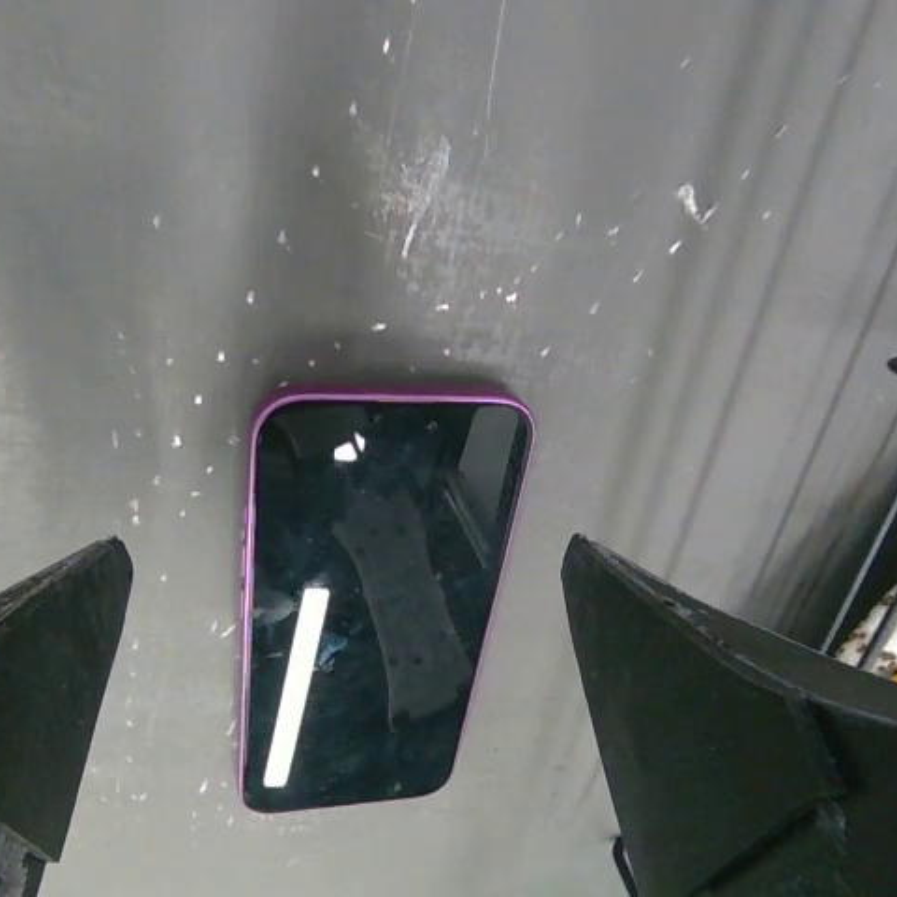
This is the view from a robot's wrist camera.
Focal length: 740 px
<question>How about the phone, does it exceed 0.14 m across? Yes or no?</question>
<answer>no</answer>
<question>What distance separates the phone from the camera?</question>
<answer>0.184 m</answer>
